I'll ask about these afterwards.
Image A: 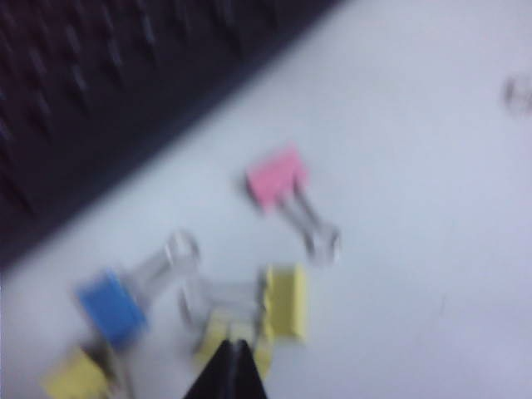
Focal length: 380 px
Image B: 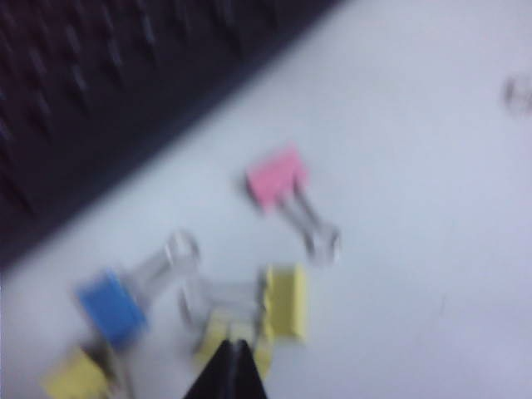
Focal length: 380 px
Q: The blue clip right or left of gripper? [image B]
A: Left.
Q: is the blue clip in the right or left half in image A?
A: Left.
